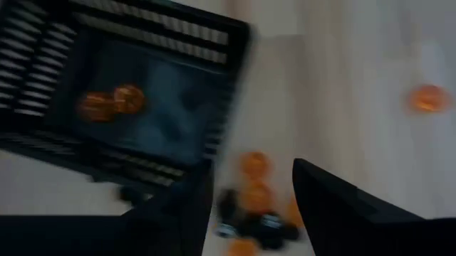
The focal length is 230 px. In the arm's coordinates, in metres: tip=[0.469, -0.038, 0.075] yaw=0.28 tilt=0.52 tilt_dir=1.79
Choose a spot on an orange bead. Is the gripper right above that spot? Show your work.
Orange bead: at (255, 161)
Spot straight below the gripper: (241, 168)
Offset right in the image ~ 0.011 m
Offset up in the image ~ 0.005 m
Image right, in the arm's axes = (cos(yaw), sin(yaw)) = (cos(0.28), sin(0.28)) = (0.961, 0.276)
Image up, in the arm's axes = (-sin(yaw), cos(yaw)) = (-0.276, 0.961)
Move = offset right * image right + offset up * image up = 0.011 * (0.961, 0.276) + 0.005 * (-0.276, 0.961) = (0.009, 0.008) m
New position = tip + move = (0.469, -0.038) + (0.009, 0.008) = (0.478, -0.030) m
Length of the move = sqrt(0.009**2 + 0.008**2) = 0.012 m
Lined up (within 0.02 m)? 0.012 < 0.02, so yes
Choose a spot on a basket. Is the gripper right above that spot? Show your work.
Basket: at (83, 46)
Spot straight below the gripper: (241, 168)
Offset right in the image ~ -0.129 m
Offset up in the image ~ 0.097 m
Image right, in the arm's axes = (cos(yaw), sin(yaw)) = (cos(0.28), sin(0.28)) = (0.961, 0.276)
Image up, in the arm's axes = (-sin(yaw), cos(yaw)) = (-0.276, 0.961)
Move = offset right * image right + offset up * image up = -0.129 * (0.961, 0.276) + 0.097 * (-0.276, 0.961) = (-0.151, 0.058) m
New position = tip + move = (0.469, -0.038) + (-0.151, 0.058) = (0.318, 0.020) m
Length of the move = sqrt((-0.151)**2 + 0.058**2) = 0.162 m
Lined up (within 0.02 m)? 0.162 >= 0.02, so no
